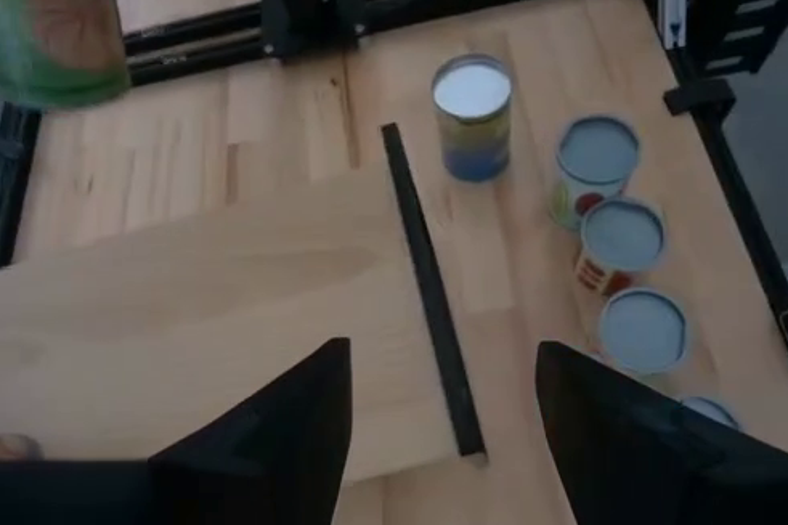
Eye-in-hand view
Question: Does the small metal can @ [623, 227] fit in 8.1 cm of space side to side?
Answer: yes

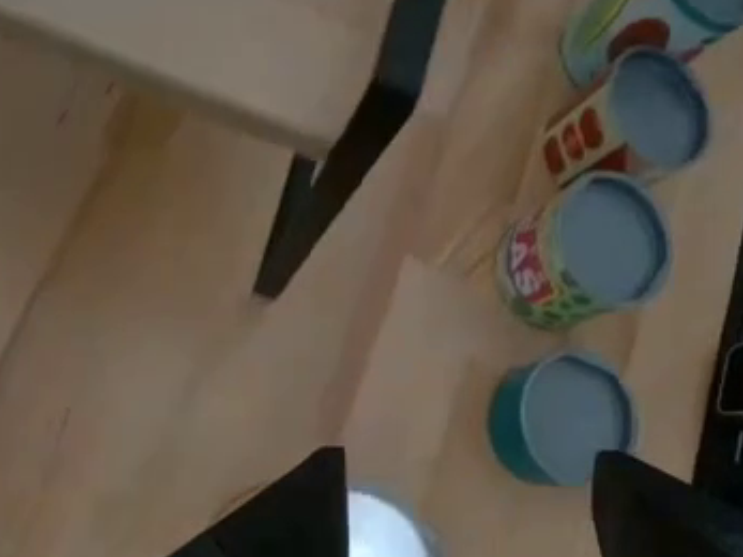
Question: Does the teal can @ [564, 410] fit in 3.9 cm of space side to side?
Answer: no

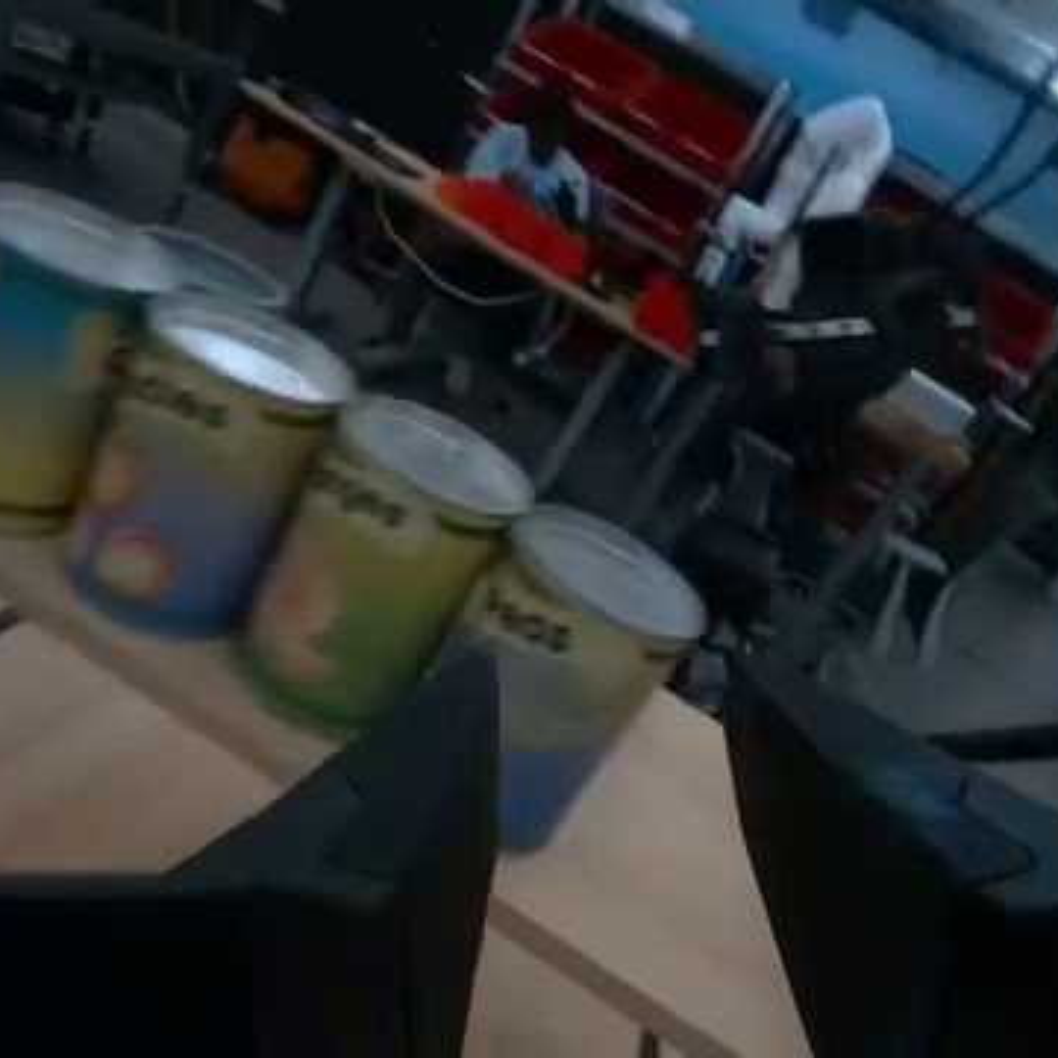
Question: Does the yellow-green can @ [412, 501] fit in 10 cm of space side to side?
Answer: yes

